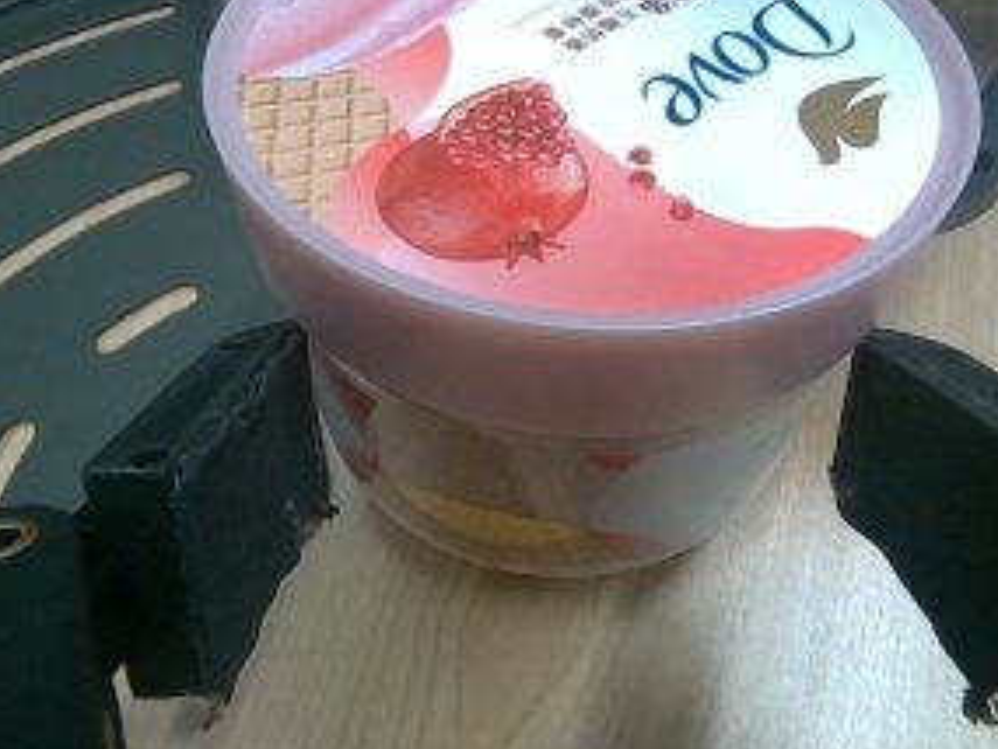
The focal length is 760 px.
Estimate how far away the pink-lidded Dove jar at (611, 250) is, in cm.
7.8
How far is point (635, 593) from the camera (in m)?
0.141
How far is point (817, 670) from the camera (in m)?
0.133
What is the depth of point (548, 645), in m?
0.137
